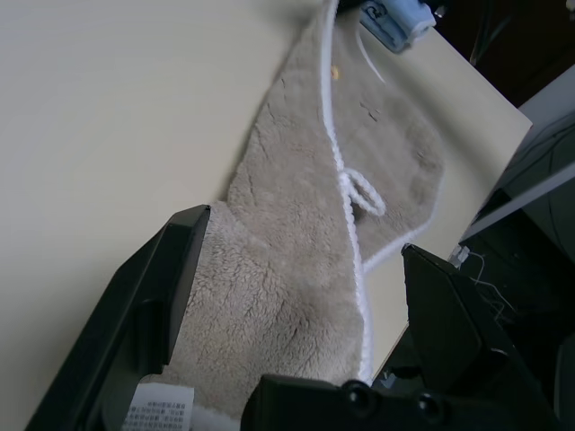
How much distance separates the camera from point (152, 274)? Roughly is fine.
Roughly 8 centimeters from the viewpoint.

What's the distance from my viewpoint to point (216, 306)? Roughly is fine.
About 19 centimeters.

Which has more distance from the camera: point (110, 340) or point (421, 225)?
Point (421, 225) lies farther out.

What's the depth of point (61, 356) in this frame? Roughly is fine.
It's about 17 centimeters away.

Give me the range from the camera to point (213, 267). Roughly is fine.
Around 20 centimeters.

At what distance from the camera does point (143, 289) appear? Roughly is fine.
8 centimeters, roughly.

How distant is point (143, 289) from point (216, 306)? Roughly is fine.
approx 12 centimeters

